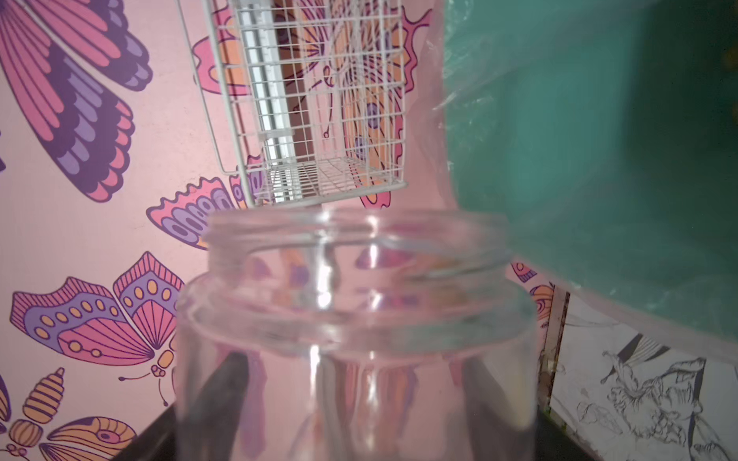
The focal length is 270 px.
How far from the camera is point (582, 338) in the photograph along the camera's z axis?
0.431m

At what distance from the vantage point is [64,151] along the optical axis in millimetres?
258

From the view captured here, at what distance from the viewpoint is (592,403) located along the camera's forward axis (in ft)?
1.431

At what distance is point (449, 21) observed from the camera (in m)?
0.185

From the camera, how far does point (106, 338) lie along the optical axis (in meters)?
0.324

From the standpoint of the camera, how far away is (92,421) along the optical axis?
355 mm

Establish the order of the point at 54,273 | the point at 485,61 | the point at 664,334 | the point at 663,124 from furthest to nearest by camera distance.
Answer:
the point at 54,273
the point at 663,124
the point at 485,61
the point at 664,334

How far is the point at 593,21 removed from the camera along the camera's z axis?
20.5cm

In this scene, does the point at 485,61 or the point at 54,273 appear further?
the point at 54,273

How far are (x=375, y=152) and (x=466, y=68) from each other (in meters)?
0.164

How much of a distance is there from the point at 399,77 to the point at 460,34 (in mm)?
151

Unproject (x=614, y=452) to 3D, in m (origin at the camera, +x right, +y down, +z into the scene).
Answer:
(0.359, 0.305, 0.417)

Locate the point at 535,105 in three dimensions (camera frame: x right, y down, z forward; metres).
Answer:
(0.126, -0.089, 0.210)

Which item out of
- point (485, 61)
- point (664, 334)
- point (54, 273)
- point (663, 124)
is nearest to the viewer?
point (664, 334)

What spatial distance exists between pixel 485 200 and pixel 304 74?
0.240m

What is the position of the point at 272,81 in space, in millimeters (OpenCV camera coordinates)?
(-97, -139, 258)

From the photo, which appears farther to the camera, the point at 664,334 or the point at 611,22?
the point at 611,22

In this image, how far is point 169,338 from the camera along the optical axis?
0.343 meters

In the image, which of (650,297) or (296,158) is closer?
(650,297)

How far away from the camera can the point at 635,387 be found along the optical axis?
1.223ft

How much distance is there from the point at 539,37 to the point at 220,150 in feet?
1.021

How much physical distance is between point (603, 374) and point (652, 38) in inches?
15.82
